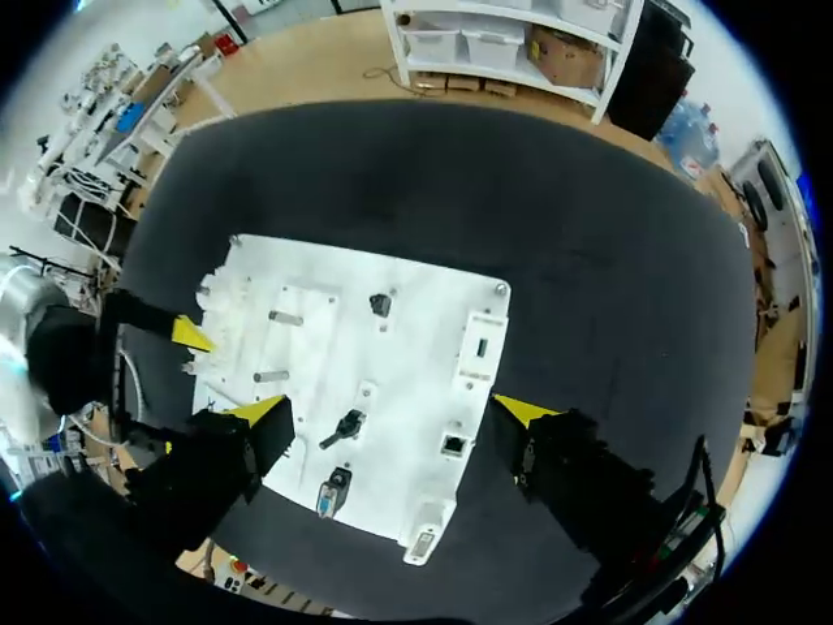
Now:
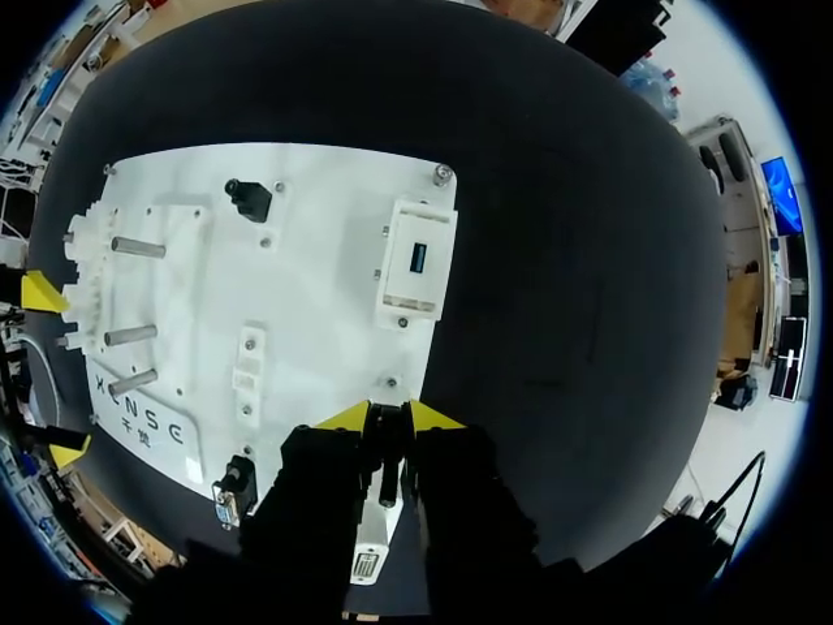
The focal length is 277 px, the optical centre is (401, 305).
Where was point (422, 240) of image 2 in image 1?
[485, 337]
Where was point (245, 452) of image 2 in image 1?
[345, 466]
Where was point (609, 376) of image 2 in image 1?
[622, 430]
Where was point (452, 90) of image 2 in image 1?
[509, 214]
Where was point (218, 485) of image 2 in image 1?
[326, 484]
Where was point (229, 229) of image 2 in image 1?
[356, 316]
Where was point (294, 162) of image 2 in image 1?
[403, 273]
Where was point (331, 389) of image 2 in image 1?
[418, 426]
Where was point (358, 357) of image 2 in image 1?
[439, 406]
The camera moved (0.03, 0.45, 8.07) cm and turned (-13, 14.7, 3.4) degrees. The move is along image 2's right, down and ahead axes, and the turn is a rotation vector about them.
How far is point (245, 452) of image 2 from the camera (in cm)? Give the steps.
Match in image 1: (345, 466)
Lens distortion: too large to triangulate
Estimated depth ~ 13.4 cm
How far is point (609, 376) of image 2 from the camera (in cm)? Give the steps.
Match in image 1: (622, 430)
Lens distortion: too large to triangulate
Estimated depth ~ 15.5 cm
